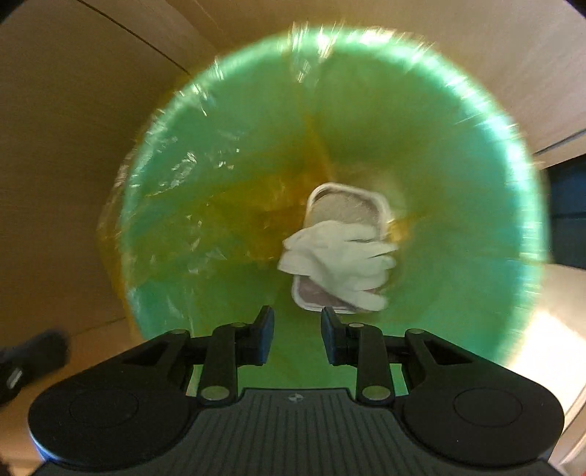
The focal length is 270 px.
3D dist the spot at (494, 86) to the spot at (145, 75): 299 mm
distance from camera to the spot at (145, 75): 193 mm
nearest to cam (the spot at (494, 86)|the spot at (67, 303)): the spot at (494, 86)
